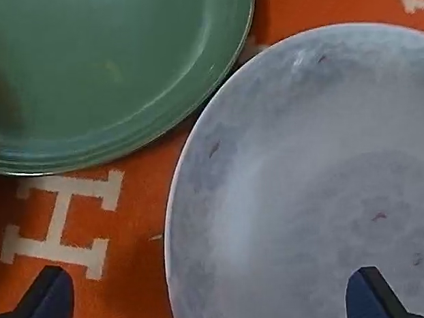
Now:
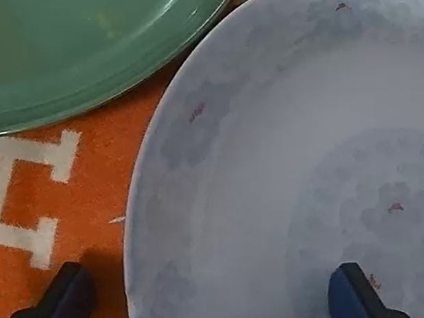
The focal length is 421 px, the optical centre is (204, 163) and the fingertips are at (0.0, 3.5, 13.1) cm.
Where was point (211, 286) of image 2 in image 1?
[232, 282]
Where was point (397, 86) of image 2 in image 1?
[373, 118]
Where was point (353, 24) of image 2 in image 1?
[333, 72]
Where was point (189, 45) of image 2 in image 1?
[205, 98]
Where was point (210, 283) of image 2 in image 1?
[231, 279]
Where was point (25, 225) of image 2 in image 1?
[81, 245]
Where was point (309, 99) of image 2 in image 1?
[301, 134]
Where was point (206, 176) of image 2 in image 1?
[223, 197]
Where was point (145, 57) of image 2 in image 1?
[172, 109]
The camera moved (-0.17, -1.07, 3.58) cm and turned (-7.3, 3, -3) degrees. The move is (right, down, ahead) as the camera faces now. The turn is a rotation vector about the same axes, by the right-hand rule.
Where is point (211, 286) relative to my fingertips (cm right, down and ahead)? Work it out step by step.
Match in image 1: (232, 282)
Lens distortion: small
With the camera's turn undone = (232, 282) rotated by (7.3, -3, 3) degrees = (205, 226)
Disparity in y = 226 - 286 = -60 px
Pixels from centre = 226 - 163 = 63 px
Depth = (focal length × move down - pixels from centre × move ahead) / disparity = (421 × (-1.07) - 63 × 3.58) / (-60) = (-450.47 - 225.54) / (-60) = -676.01 / (-60) = 11.3 cm
Right of the camera = (x - centre x) × depth / focal length = (211 - 204) × 11.3 / 421 = 0.2 cm
Down from the camera = (y - centre y) × depth / focal length = (286 - 163) × 11.3 / 421 = 3.3 cm
Offset = (right, down, depth) - fingertips = (0.2, 3.3, 11.3) - (0.0, 3.5, 13.1) = (0.2, -0.2, -1.8) cm
If I closed now, would that point be between the fingertips? yes
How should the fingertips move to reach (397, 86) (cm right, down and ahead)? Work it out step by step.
Match in image 1: (373, 118)
Lens distortion: too large to triangulate
Depth by eye ≈ 13.2 cm
Right of the camera ≈ 6.6 cm
Down from the camera ≈ -2.7 cm
Offset = (right, down, depth) - fingertips = (6.6, -2.7, 13.2) - (0.0, 3.5, 13.1) = (6.6, -6.2, 0.1) cm
If I closed now, would that point be between the fingertips? no
